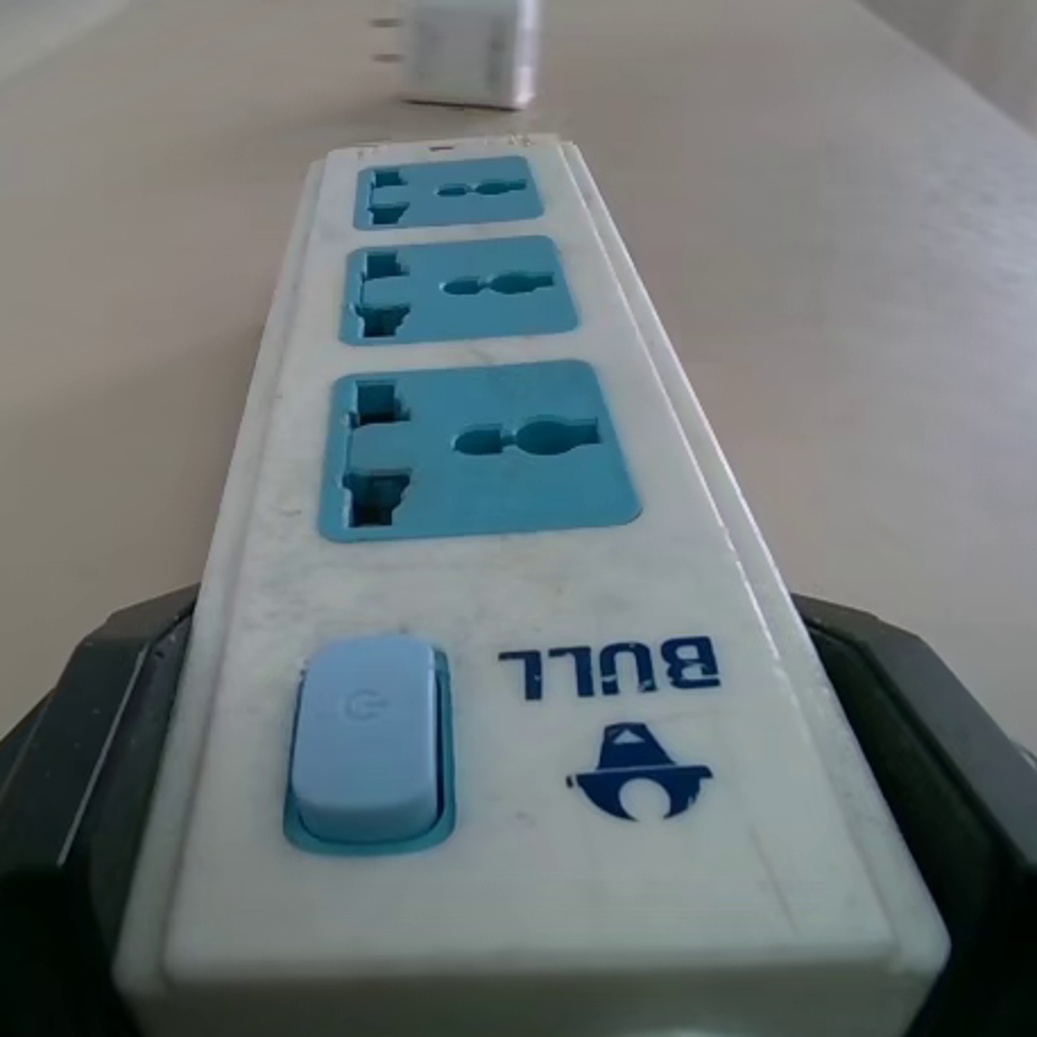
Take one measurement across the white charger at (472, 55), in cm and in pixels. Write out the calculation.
True span ≈ 4.6 cm
Edges: (401, 55), (537, 55)
Apparent span = 537 - 401 = 136 px
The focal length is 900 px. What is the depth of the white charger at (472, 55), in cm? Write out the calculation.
Depth = focal length * true span / apparent span = 900 * 4.6 / 136 = 30.4 cm
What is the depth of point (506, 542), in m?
0.088
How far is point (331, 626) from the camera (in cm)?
8.1
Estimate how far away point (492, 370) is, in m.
0.113
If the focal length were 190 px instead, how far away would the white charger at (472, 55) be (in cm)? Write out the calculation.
Depth = focal length * true span / apparent span = 190 * 4.6 / 136 = 6.4 cm
